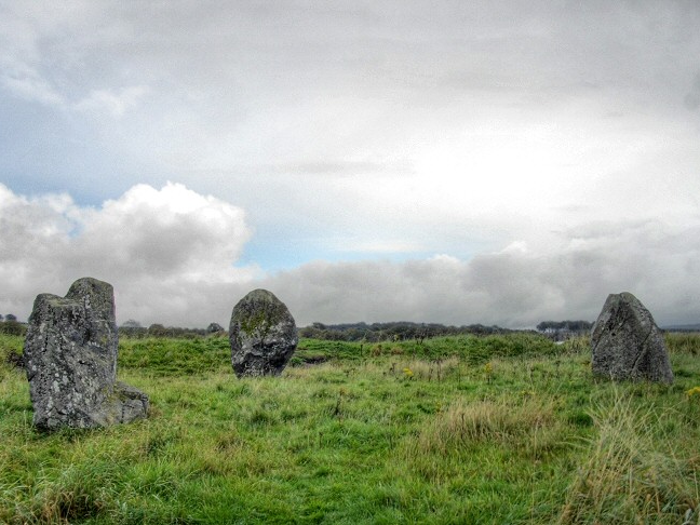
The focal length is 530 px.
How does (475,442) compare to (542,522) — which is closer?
(542,522)

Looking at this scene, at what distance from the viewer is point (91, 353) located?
35.9 feet

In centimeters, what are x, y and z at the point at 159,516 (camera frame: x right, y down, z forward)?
(-234, 313, 648)

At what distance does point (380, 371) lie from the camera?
19570mm

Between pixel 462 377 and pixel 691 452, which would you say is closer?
pixel 691 452

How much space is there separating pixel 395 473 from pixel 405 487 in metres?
0.58

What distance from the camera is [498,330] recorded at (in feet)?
149

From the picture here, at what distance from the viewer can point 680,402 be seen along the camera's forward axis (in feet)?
36.4

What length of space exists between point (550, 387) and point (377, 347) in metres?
16.8

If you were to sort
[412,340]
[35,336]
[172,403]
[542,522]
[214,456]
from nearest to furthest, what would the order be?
[542,522] → [214,456] → [35,336] → [172,403] → [412,340]

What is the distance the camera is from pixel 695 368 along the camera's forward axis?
17.6 m

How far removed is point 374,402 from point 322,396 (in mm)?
1504

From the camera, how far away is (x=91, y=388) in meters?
10.5

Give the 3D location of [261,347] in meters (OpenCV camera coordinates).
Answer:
(-3.12, 3.02, 18.75)

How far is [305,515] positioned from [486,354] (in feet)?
82.3

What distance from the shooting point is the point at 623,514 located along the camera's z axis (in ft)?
17.6

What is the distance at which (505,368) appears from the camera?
18753mm

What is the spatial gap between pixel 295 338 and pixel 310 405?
7321 millimetres

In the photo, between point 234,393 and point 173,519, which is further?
point 234,393

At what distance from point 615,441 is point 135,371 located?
20172 mm

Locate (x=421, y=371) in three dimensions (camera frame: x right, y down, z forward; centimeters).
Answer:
(245, 374, 1825)

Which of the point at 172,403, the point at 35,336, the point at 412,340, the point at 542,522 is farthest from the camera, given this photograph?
the point at 412,340

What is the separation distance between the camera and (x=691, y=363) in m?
19.3
